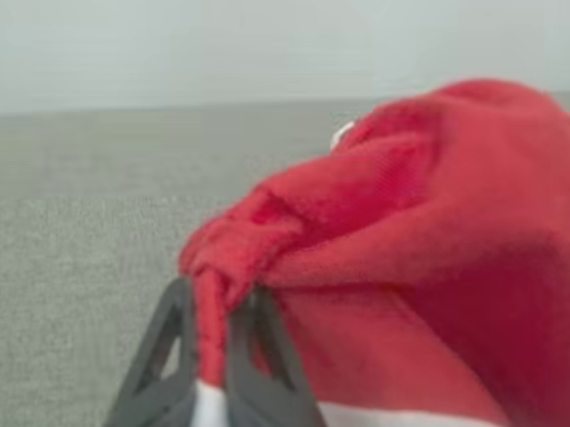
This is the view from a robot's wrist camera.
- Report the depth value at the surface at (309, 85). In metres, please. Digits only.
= 0.630
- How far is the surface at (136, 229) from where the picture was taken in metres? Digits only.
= 0.276
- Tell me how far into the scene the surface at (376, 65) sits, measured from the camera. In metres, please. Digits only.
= 0.645
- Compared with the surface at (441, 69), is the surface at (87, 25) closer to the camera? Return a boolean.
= true
